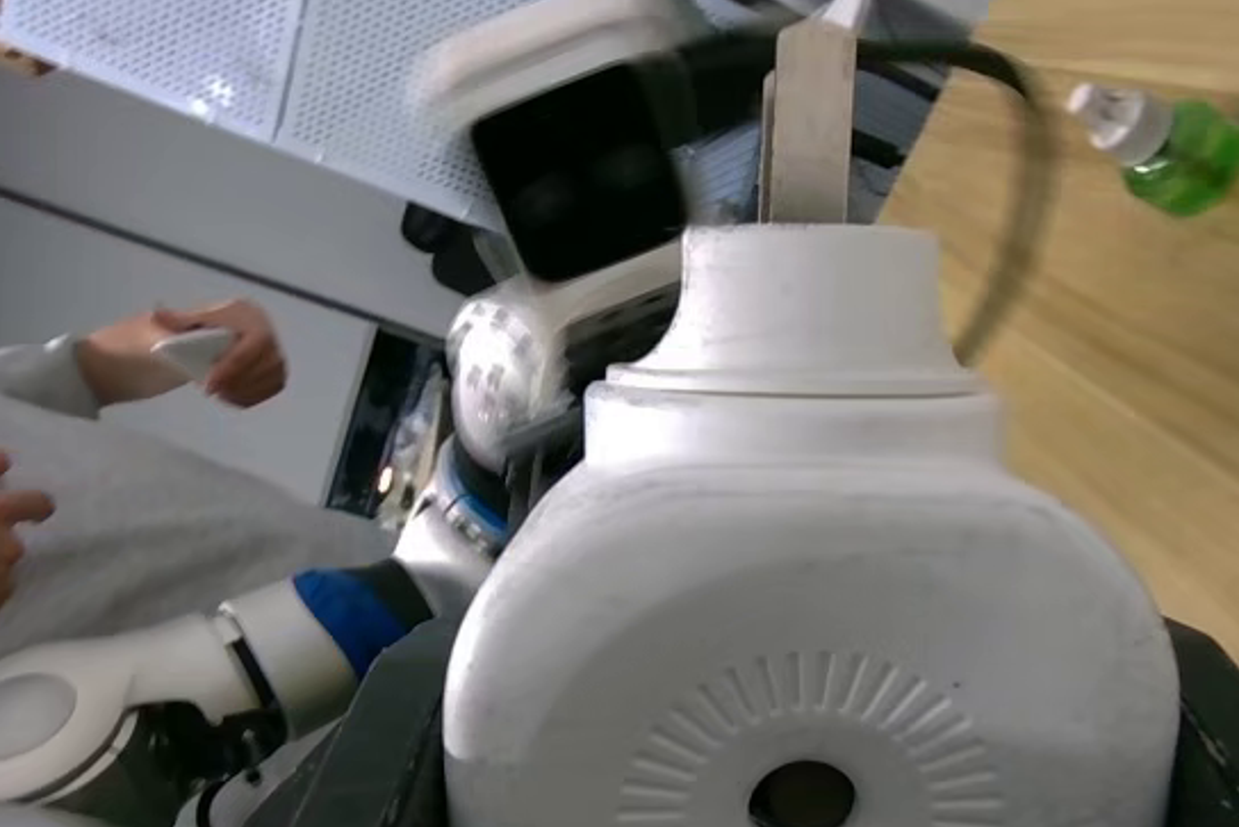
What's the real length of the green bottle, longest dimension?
8.0 cm
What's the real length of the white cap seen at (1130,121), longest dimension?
4.4 cm
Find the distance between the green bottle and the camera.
37.9 cm
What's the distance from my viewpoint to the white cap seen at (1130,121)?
37.4 cm
